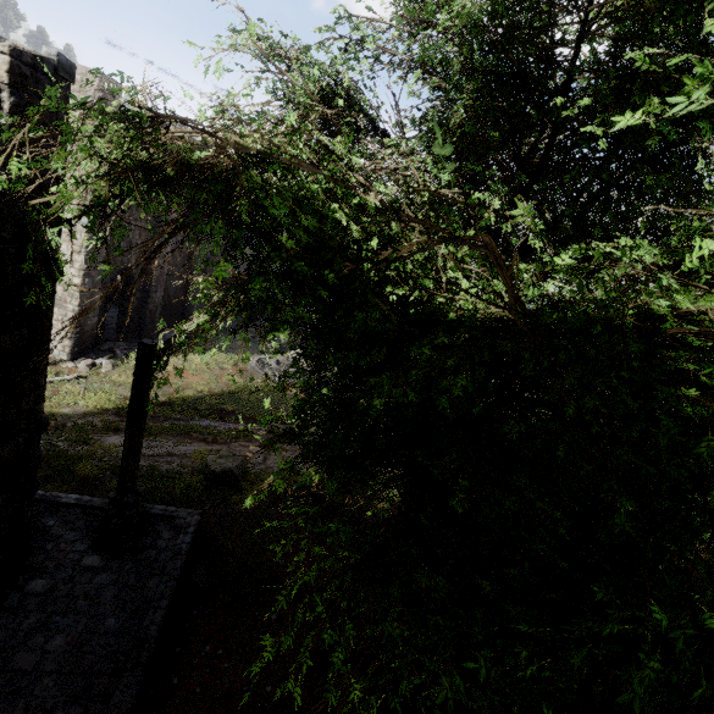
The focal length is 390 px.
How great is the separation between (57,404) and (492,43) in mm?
17398

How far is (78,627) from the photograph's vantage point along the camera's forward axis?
7.31m

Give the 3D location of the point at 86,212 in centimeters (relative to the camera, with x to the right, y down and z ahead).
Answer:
(-234, -125, 339)

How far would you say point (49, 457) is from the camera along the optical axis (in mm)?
12232

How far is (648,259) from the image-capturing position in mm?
1789

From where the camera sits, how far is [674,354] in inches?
65.9

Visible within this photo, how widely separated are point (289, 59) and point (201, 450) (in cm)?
1229

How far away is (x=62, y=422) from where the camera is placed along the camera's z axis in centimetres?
1397

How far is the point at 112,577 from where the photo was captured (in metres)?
8.34

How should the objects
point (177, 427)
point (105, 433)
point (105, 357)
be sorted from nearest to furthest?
point (105, 433) → point (177, 427) → point (105, 357)

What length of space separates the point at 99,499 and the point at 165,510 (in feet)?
5.20

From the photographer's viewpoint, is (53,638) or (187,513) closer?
(53,638)

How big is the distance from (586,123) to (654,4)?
154 centimetres

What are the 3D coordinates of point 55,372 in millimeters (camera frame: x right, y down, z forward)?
(-12596, 634, 16633)

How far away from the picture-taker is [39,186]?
587 cm

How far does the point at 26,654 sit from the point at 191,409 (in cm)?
1075

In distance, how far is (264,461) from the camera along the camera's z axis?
47.8ft

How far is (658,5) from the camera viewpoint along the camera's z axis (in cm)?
249

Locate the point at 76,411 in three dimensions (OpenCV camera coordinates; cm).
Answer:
(-1038, 200, 1474)

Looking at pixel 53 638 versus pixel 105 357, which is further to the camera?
pixel 105 357

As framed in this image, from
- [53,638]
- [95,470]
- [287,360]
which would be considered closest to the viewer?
[53,638]

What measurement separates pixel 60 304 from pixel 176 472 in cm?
1099

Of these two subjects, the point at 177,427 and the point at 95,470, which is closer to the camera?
the point at 95,470
